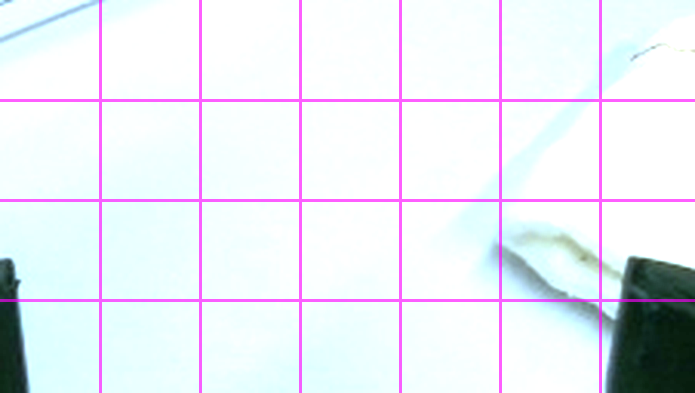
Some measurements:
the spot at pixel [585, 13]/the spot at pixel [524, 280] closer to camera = The spot at pixel [524, 280]
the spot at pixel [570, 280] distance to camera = 184 mm
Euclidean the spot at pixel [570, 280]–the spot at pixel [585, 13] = 151 mm
